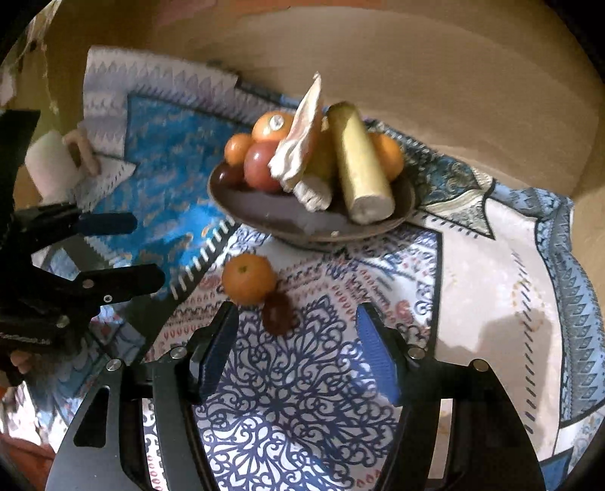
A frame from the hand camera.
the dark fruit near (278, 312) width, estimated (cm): 2
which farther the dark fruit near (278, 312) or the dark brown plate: dark brown plate
